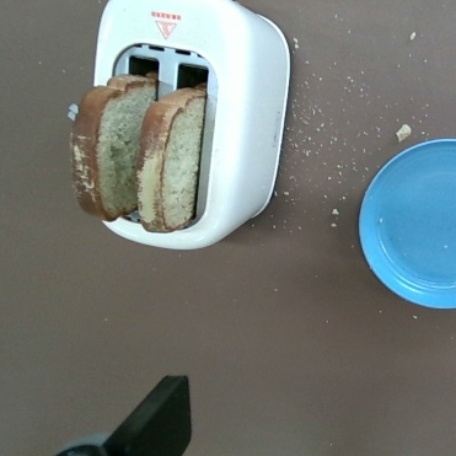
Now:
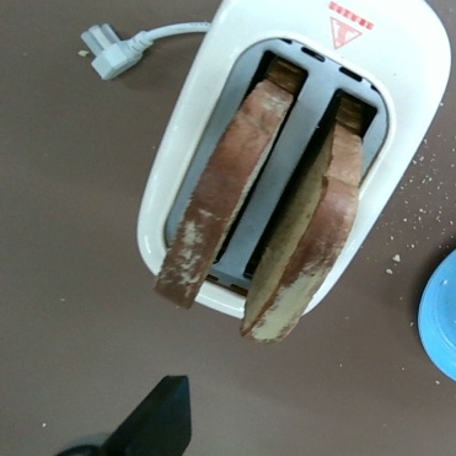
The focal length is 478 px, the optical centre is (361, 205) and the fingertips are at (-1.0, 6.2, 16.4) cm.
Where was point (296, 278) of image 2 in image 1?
[144, 162]
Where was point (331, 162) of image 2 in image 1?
[163, 98]
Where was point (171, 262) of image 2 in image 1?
[75, 177]
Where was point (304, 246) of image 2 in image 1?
[141, 140]
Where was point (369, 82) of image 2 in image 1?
[194, 53]
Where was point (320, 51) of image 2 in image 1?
[158, 44]
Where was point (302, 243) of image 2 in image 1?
[141, 140]
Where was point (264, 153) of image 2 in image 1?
[122, 104]
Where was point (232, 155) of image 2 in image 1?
[90, 101]
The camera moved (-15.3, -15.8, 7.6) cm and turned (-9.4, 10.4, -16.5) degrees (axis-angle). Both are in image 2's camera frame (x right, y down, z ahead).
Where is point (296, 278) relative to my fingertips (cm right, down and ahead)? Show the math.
In image 1: (144, 162)
Lens distortion: small
With the camera's turn undone = (144, 162) rotated by (9.4, -10.4, 16.5) degrees = (55, -11)
Disparity in y = -11 − 278 = -289 px
Pixels from centre = -11 − 205 = -216 px
Depth = (focal length × move down − pixels from centre × move ahead) ÷ disparity = (478 × (-15.8) − (-216) × 7.6) ÷ (-289) = (-7552.4 − (-1641.6)) ÷ (-289) = -5910.8 ÷ (-289) = 20.5 cm
Right of the camera = (x − centre x) × depth ÷ focal length = (296 − 361) × 20.5 ÷ 478 = -2.8 cm
Down from the camera = (y − centre y) × depth ÷ focal length = (278 − 205) × 20.5 ÷ 478 = 3.1 cm
Offset = (right, down, depth) − fingertips = (-2.8, 3.1, 20.5) − (-1.0, 6.2, 16.4) = (-1.8, -3.1, 4.1) cm
Would the fingertips close on that exact spot? no
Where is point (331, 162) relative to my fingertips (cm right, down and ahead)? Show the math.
In image 1: (163, 98)
Lens distortion: small
With the camera's turn undone = (163, 98) rotated by (9.4, -10.4, 16.5) degrees = (94, -78)
Disparity in y = -78 − 162 = -240 px
Pixels from centre = -78 − 205 = -283 px
Depth = (focal length × move down − pixels from centre × move ahead) ÷ disparity = (478 × (-15.8) − (-283) × 7.6) ÷ (-240) = (-7552.4 − (-2150.8)) ÷ (-240) = -5401.6 ÷ (-240) = 22.5 cm
Right of the camera = (x − centre x) × depth ÷ focal length = (331 − 361) × 22.5 ÷ 478 = -1.4 cm
Down from the camera = (y − centre y) × depth ÷ focal length = (162 − 205) × 22.5 ÷ 478 = -2.0 cm
Offset = (right, down, depth) − fingertips = (-1.4, -2.0, 22.5) − (-1.0, 6.2, 16.4) = (-0.4, -8.2, 6.1) cm
Would the fingertips close on that exact spot? no
